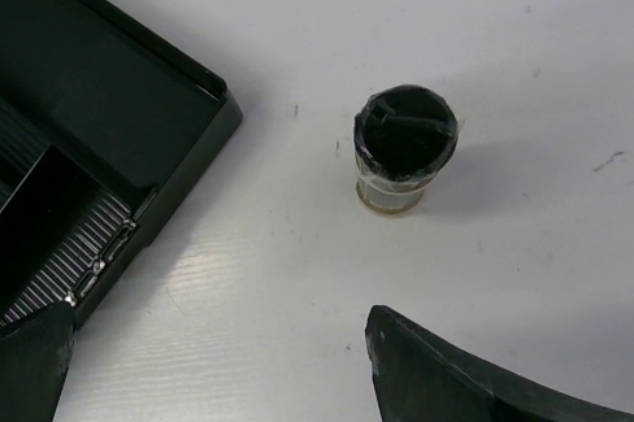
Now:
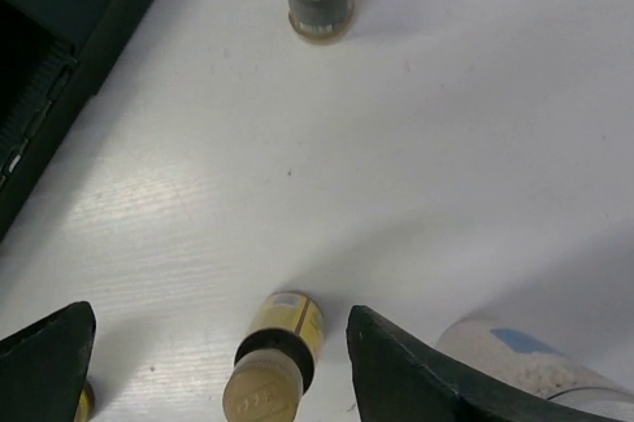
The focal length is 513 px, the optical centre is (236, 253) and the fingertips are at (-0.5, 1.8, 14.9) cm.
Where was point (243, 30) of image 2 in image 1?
[307, 194]
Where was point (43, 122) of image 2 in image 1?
[96, 282]
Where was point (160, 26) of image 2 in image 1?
[221, 182]
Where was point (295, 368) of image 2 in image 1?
out of view
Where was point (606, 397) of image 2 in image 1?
out of view
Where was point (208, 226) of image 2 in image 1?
[257, 393]
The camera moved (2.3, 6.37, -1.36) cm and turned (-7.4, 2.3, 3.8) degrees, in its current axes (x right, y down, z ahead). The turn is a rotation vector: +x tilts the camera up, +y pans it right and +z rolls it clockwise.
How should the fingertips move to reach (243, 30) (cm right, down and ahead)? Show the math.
In image 1: (307, 194)
Lens distortion: small
Corrected for the turn = (307, 194) rotated by (7.4, -2.3, -3.8) degrees = (281, 122)
Parallax in y = 122 − 30 = 92 px
Pixels from centre = 122 − 253 = -131 px
Depth = (focal length × move down − pixels from centre × move ahead) / parallax = (513 × 6.37 − (-131) × (-1.36)) / 92 = (3267.81 − 178.16) / 92 = 3089.65 / 92 = 33.6 cm
Right of the camera = (x − centre x) × depth / focal length = (243 − 236) × 33.6 / 513 = 0.5 cm
Down from the camera = (y − centre y) × depth / focal length = (30 − 253) × 33.6 / 513 = -14.6 cm
From the fingertips = (right, down, depth) − fingertips = (0.5, -14.6, 33.6) − (-0.5, 1.8, 14.9) = (1.0, -16.4, 18.7) cm
Is that point where the fingertips would close? no
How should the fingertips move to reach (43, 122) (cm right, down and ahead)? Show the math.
In image 1: (96, 282)
Lens distortion: small
Corrected for the turn = (96, 282) rotated by (7.4, -2.3, -3.8) degrees = (74, 226)
Parallax in y = 226 − 122 = 104 px
Pixels from centre = 226 − 253 = -27 px
Depth = (focal length × move down − pixels from centre × move ahead) / parallax = (513 × 6.37 − (-27) × (-1.36)) / 104 = (3267.81 − 36.72) / 104 = 3231.09 / 104 = 31.1 cm
Right of the camera = (x − centre x) × depth / focal length = (43 − 236) × 31.1 / 513 = -11.7 cm
Down from the camera = (y − centre y) × depth / focal length = (122 − 253) × 31.1 / 513 = -7.9 cm
From the fingertips = (right, down, depth) − fingertips = (-11.7, -7.9, 31.1) − (-0.5, 1.8, 14.9) = (-11.2, -9.7, 16.2) cm
Is that point where the fingertips would close? no
